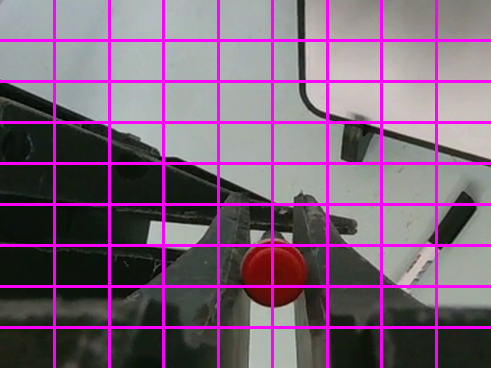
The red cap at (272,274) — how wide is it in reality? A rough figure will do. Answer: about 12 millimeters
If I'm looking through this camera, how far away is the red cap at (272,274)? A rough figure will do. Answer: about 97 millimeters
